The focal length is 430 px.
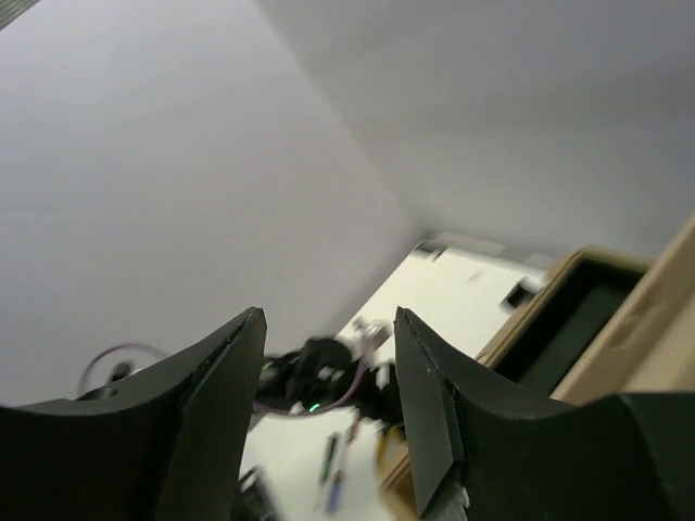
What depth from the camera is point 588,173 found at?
62.4 cm

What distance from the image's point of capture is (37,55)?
0.773 meters

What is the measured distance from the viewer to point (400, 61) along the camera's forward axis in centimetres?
73.5

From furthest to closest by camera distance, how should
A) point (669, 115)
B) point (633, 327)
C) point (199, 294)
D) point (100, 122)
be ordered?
point (199, 294)
point (100, 122)
point (669, 115)
point (633, 327)

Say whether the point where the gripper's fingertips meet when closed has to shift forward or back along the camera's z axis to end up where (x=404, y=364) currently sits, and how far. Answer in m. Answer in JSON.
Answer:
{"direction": "back", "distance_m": 0.021}

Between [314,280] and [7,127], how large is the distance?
2.325 feet

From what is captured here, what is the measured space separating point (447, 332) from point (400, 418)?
290 mm

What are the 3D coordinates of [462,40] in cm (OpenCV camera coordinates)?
(16.3, -32.3, 60.2)

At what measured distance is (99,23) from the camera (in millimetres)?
801

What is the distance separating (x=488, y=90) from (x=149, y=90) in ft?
2.179

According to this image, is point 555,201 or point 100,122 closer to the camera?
point 555,201

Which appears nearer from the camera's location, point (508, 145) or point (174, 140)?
point (508, 145)

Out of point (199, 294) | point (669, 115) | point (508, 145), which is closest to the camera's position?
point (669, 115)

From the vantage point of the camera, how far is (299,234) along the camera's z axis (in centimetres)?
108.1

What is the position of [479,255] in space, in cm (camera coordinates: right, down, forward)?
(31.4, -2.7, 101.3)

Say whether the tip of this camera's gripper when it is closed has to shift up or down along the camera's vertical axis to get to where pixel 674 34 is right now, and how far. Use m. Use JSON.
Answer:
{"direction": "up", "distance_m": 0.242}

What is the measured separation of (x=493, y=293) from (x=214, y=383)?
87.1cm

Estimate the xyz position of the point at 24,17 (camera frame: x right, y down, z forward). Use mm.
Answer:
(-579, -446, 756)

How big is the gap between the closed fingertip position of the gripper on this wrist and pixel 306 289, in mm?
981

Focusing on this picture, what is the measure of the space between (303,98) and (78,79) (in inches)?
18.11

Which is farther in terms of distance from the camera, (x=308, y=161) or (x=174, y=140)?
(x=308, y=161)

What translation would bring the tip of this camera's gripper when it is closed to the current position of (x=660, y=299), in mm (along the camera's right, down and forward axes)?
(188, 2, 95)

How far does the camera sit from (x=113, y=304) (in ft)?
3.023

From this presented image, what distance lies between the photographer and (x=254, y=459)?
1.002 metres

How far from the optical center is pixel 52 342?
0.884m

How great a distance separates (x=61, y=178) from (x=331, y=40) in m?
0.598

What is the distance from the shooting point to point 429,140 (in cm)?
86.1
